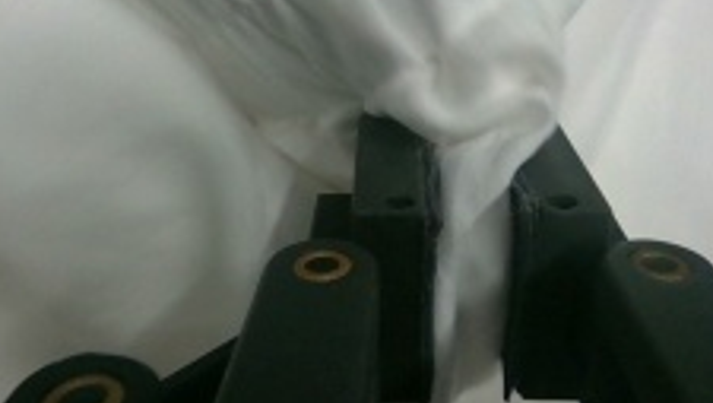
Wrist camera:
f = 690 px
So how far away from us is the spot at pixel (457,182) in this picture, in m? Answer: Looks like 0.09 m.
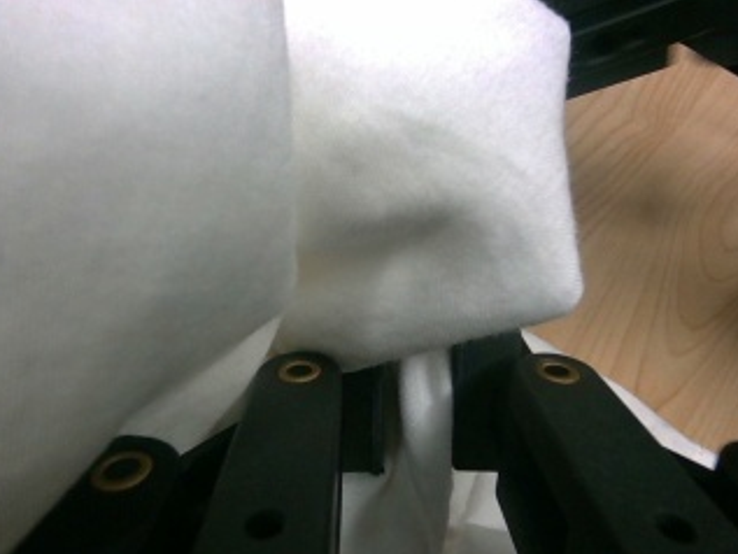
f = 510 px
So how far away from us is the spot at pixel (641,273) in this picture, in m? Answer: Looks like 0.19 m.
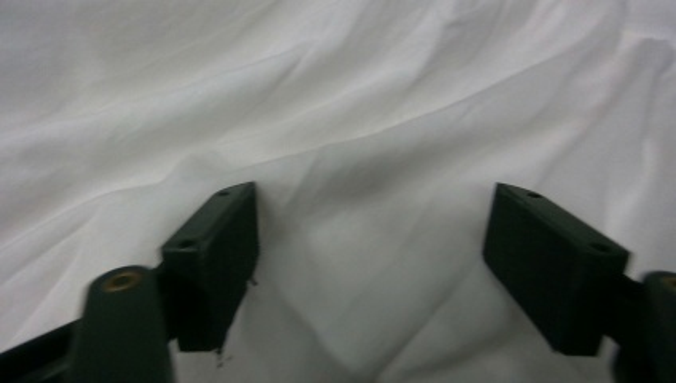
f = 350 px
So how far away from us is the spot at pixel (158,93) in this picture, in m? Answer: Looks like 0.15 m.
